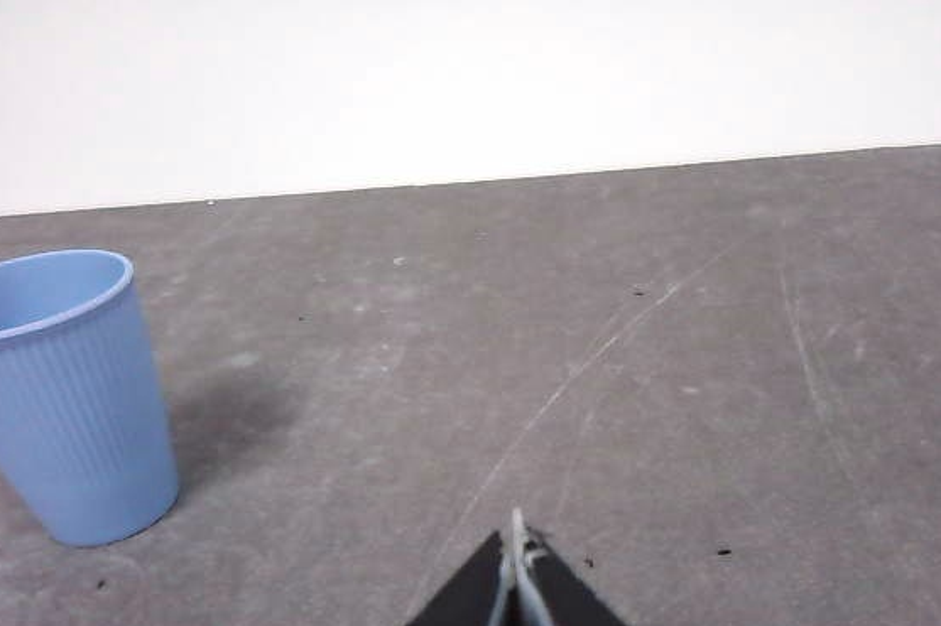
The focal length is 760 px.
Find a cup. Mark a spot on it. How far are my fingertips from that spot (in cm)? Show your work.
Where the fingertips would meet: at (514, 549), depth: about 13.4 cm
Cup: at (61, 397), depth: about 28.1 cm
Ahead = object depth - fingertip depth = 28.1 - 13.4 = 14.7 cm
Right of the fingertips: about -16.6 cm
Down from the fingertips: about -2.8 cm
Total distance = sqrt(ahead^2 + right^2 + down^2) = sqrt(14.7^2 + (-16.6)^2 + (-2.8)^2) = 22.3 cm
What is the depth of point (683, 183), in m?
0.676
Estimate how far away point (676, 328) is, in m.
0.447
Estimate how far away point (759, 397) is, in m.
0.381
